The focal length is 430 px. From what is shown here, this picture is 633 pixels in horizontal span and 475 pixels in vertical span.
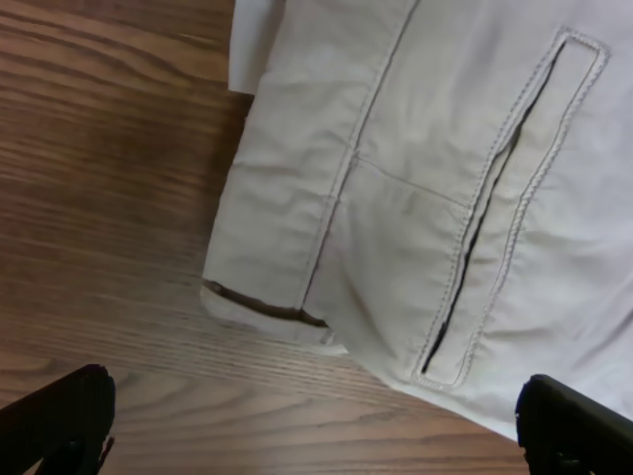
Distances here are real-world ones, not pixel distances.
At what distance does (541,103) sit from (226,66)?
12.1cm

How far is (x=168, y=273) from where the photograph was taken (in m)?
0.203

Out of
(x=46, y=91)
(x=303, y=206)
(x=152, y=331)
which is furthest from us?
(x=152, y=331)

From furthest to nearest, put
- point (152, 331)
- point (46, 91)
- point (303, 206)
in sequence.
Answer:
1. point (152, 331)
2. point (46, 91)
3. point (303, 206)

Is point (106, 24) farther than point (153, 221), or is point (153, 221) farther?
point (153, 221)

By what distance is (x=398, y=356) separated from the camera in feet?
0.541

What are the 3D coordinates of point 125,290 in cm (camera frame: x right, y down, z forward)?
(-9.1, 2.6, 20.5)

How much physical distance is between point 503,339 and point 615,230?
6.4cm

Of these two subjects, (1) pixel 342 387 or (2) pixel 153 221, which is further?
(1) pixel 342 387

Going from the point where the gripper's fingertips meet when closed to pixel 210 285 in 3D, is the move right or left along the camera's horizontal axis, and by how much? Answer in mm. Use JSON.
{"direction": "left", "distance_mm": 39}

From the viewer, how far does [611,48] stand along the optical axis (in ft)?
0.487

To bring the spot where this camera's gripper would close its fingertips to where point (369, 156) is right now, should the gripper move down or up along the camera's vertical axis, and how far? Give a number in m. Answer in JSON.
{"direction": "up", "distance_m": 0.063}

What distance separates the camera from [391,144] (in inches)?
6.01

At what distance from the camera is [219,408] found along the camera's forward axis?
9.17 inches

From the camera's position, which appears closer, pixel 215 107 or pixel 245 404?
pixel 215 107

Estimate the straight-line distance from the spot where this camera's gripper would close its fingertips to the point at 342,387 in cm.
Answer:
14.5

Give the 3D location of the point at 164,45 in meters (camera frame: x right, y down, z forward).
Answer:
(-0.060, -0.075, 0.168)

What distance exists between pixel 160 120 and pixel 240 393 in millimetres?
144

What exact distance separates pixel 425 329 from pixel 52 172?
0.555ft

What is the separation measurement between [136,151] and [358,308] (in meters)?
0.114

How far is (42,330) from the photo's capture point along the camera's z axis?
0.211 m

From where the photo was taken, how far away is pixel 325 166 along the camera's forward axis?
0.149 metres

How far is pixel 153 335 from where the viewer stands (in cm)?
21.5

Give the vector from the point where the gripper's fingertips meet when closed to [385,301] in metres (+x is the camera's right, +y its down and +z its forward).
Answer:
(0.026, -0.010, 0.064)

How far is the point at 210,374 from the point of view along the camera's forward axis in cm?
22.4

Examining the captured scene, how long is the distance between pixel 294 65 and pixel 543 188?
0.342ft

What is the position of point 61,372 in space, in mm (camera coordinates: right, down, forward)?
(-132, 70, 220)
